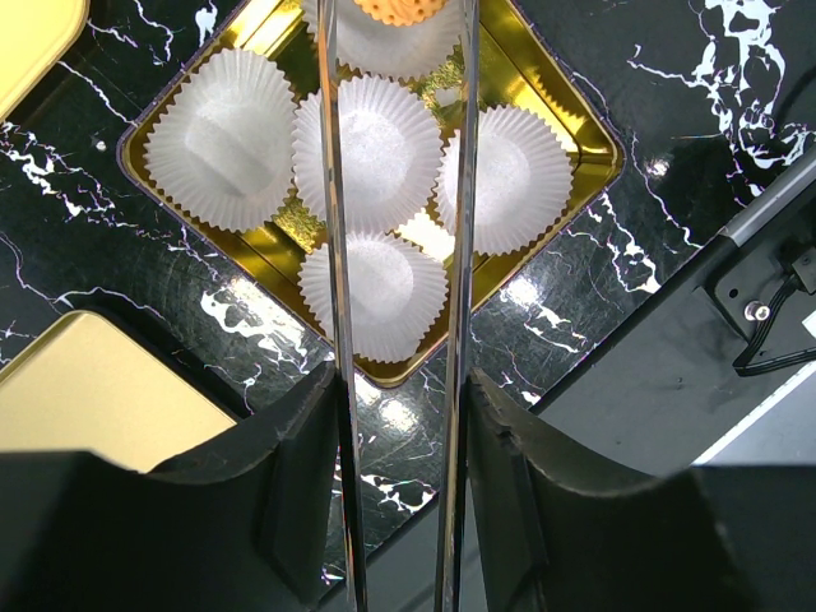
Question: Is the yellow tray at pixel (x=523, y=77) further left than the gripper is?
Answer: no

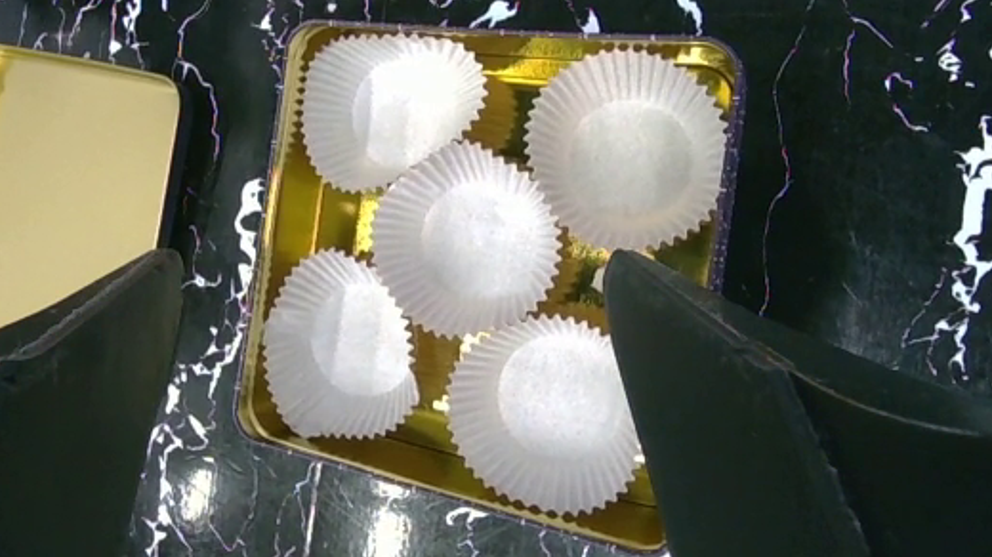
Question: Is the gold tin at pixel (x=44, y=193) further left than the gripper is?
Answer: yes

